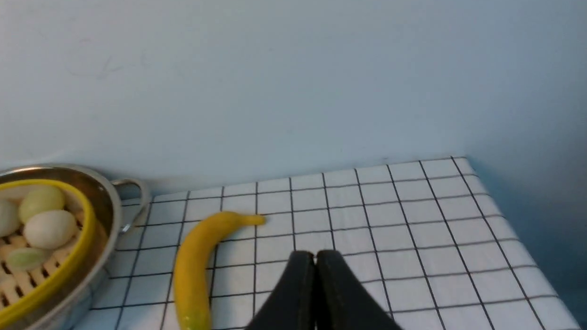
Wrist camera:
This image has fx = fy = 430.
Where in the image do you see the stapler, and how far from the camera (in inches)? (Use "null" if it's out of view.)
null
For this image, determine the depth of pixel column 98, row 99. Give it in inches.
20.1
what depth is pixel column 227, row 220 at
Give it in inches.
20.7
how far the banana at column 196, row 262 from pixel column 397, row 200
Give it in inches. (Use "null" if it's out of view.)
10.5
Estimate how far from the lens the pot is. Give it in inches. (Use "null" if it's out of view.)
20.1
